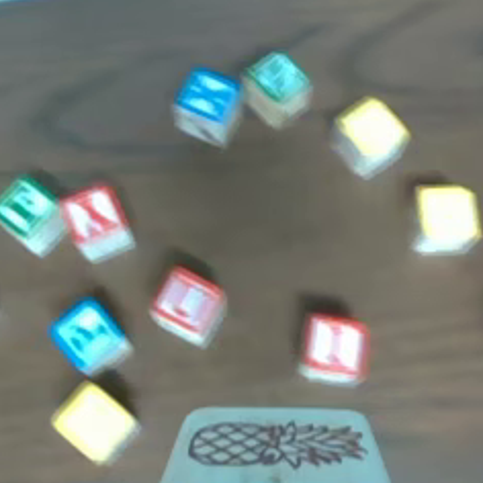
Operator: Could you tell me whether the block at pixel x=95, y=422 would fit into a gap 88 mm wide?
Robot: Yes
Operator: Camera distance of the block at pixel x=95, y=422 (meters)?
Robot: Approximately 0.352 m.
